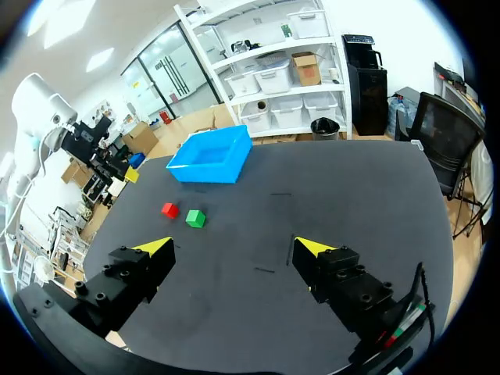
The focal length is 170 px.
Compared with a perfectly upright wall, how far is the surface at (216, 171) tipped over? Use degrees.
3 deg.
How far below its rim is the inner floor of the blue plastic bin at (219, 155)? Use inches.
2.7 in.
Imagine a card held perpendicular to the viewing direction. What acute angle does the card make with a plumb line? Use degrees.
45 deg.
